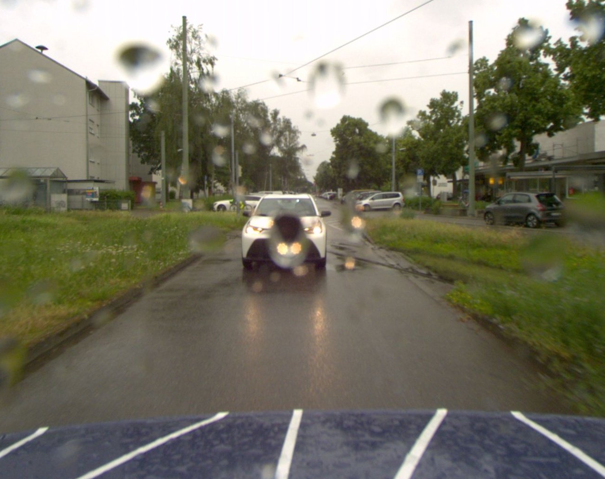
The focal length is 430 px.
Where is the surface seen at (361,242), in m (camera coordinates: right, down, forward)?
(1.86, 0.07, 13.66)

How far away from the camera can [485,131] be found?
2740 cm

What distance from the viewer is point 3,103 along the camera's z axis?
116 feet

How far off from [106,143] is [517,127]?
124 feet

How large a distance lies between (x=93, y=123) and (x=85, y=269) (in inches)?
1521

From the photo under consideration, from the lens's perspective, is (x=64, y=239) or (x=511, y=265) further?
(x=64, y=239)

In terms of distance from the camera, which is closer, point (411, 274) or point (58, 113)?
point (411, 274)

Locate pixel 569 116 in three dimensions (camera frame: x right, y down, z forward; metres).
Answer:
(16.42, -7.59, 25.71)

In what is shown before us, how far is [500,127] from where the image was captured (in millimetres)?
27340

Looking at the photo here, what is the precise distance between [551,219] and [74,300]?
694 inches

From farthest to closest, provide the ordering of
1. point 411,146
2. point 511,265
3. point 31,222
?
point 411,146 → point 31,222 → point 511,265

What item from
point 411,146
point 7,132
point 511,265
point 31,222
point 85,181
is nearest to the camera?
point 511,265

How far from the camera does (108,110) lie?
140 feet

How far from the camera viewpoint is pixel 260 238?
26.7 ft

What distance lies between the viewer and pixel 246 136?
61.0 m

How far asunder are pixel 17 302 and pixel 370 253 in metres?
8.33

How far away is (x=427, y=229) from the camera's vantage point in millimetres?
13220

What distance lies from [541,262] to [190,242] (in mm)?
7975

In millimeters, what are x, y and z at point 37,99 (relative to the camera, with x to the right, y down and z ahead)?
(-23309, -12323, 36069)

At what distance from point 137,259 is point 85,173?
33169 mm

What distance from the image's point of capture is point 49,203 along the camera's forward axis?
85.5 feet

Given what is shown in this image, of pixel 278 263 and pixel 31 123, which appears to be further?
pixel 31 123

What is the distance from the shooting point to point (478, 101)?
2980 centimetres
